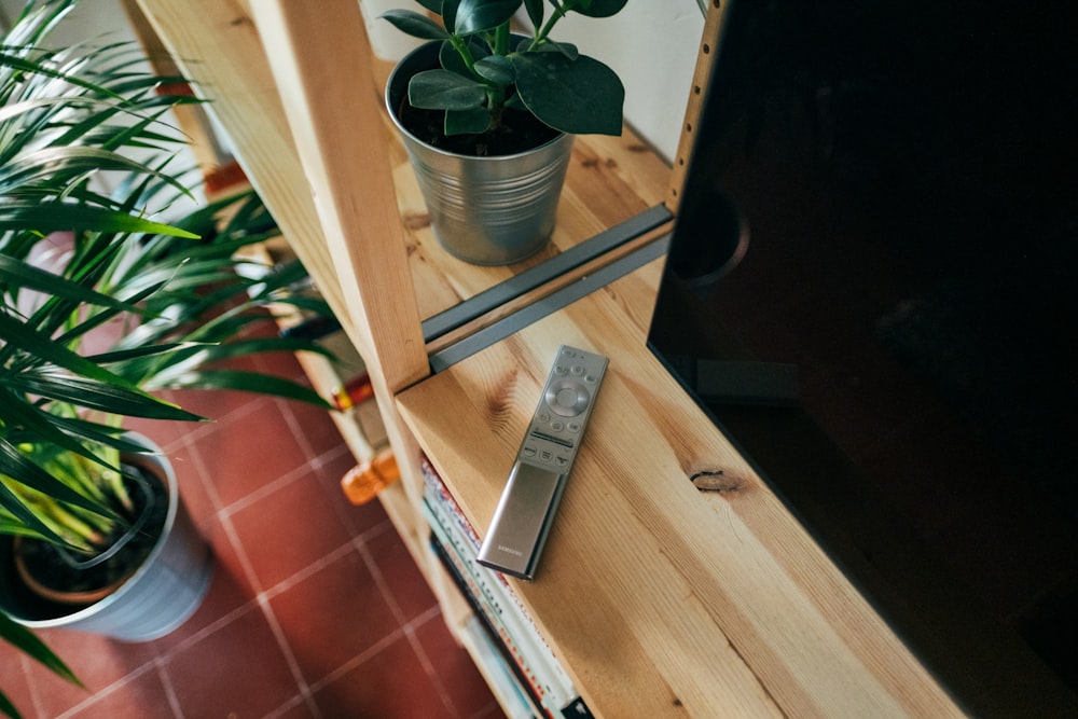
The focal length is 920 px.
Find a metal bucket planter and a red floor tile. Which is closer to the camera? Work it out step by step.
Metal bucket planter: at (483, 185), depth ≈ 62.8 cm
Red floor tile: at (334, 616), depth ≈ 104.0 cm
Depths: 62.8 < 104.0
Closer: metal bucket planter
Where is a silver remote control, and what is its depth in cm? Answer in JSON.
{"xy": [542, 464], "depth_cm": 60.4}
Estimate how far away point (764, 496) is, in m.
0.60
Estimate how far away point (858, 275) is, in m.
0.47
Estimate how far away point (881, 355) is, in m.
0.47
